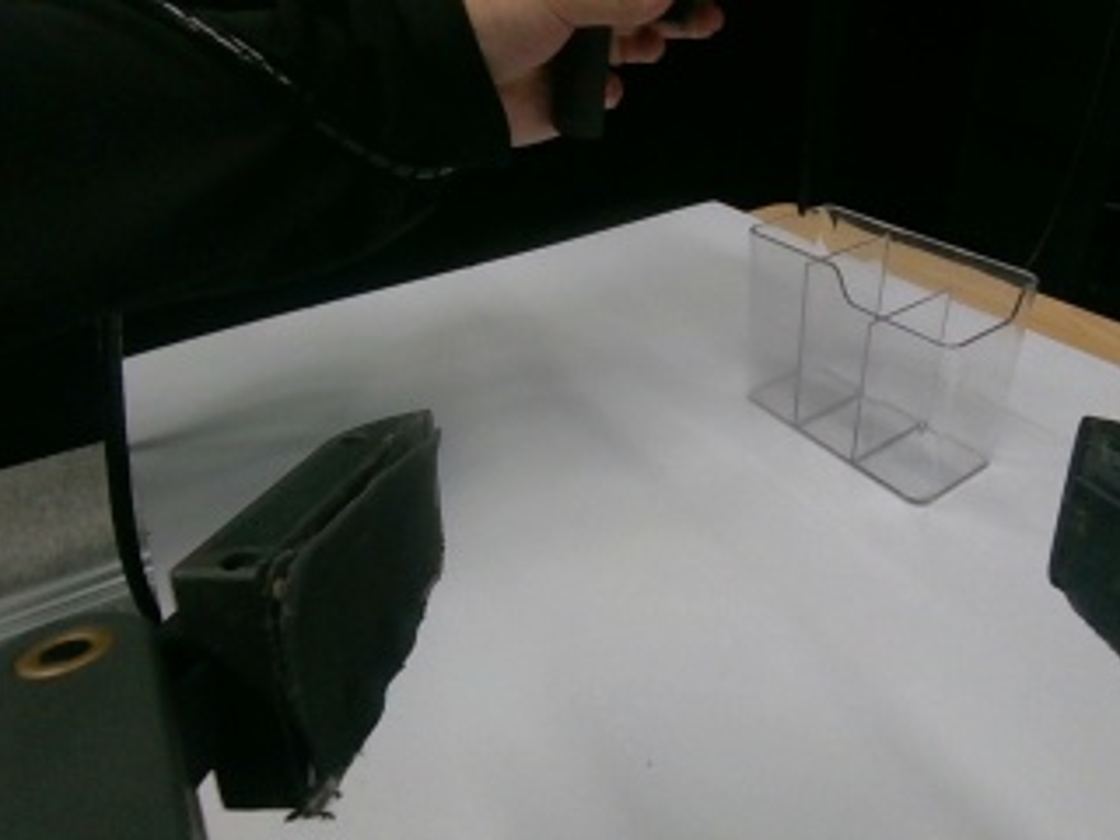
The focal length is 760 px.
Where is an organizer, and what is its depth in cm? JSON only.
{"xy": [915, 404], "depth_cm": 33.6}
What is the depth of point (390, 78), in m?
0.317
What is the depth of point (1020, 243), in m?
1.461
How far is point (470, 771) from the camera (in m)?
0.256
